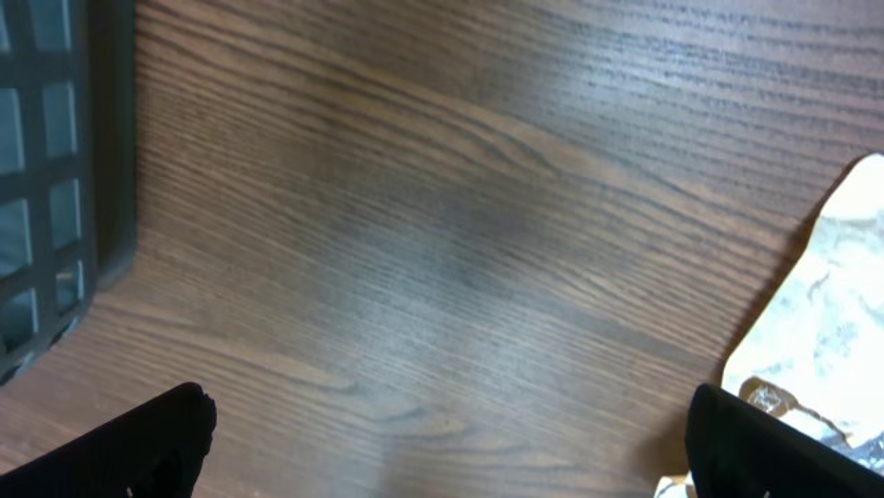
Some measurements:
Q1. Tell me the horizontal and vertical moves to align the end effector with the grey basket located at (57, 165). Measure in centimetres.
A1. Left: 14 centimeters / up: 3 centimeters.

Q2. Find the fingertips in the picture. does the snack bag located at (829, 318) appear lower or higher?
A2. Higher.

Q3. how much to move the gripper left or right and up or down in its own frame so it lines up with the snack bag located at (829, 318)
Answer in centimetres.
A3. Right: 16 centimeters / down: 3 centimeters.

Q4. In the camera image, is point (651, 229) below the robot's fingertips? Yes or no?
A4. No.

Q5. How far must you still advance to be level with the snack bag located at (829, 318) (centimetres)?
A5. 8 centimeters.

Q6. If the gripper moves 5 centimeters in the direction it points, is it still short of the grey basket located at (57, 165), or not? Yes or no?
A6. Yes.

